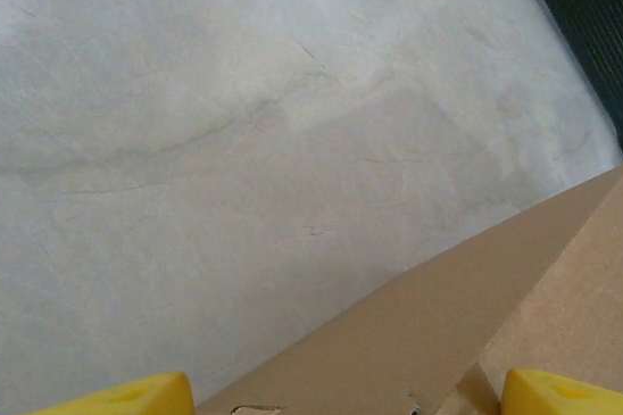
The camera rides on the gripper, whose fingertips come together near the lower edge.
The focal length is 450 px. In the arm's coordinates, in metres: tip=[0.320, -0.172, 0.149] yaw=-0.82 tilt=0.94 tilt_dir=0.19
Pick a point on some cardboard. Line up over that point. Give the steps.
Cardboard: pixel (576, 289)
Going straight down, the gripper lands at: (170, 381)
Offset right in the image: about 0.066 m
Offset up in the image: about 0.025 m
Image right, in the arm's axes = (cos(yaw), sin(yaw)) = (cos(-0.82), sin(-0.82)) = (0.682, -0.731)
Image up, in the arm's axes = (-sin(yaw), cos(yaw)) = (0.731, 0.682)
Move = offset right * image right + offset up * image up = 0.066 * (0.682, -0.731) + 0.025 * (0.731, 0.682) = (0.063, -0.031) m
New position = tip + move = (0.320, -0.172) + (0.063, -0.031) = (0.383, -0.203) m
Length of the move = sqrt(0.063^2 + (-0.031)^2) = 0.070 m
Already lined up (within 0.02 m)? 0.070 >= 0.02, so no
